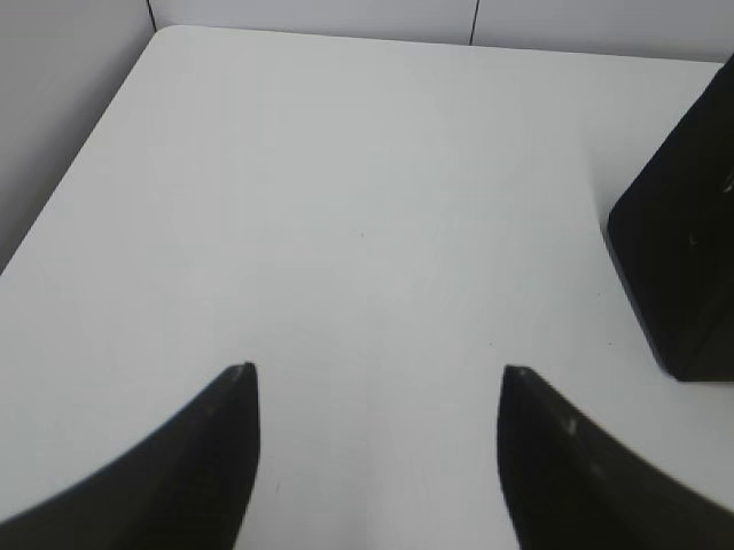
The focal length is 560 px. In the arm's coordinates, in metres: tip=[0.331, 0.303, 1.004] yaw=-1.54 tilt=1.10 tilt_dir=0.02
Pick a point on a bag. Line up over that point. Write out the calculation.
Bag: pixel (684, 262)
Where the gripper would land: below the picture
Gap right in the picture ≈ 0.200 m
Gap up in the picture ≈ 0.181 m
Picture right, in the arm's axes = (cos(yaw), sin(yaw)) = (cos(-1.54), sin(-1.54)) = (0.031, -1.000)
Picture up, in the arm's axes = (-sin(yaw), cos(yaw)) = (1.000, 0.031)
Move = gap right × picture right + gap up × picture up = 0.200 × (0.031, -1.000) + 0.181 × (1.000, 0.031) = (0.187, -0.194) m
Target = tip + move = (0.331, 0.303) + (0.187, -0.194) = (0.518, 0.109) m
Distance to move = √(0.187² + (-0.194)²) = 0.269 m
Lined up before the move (within 0.02 m)? 0.269 ≥ 0.02, so no
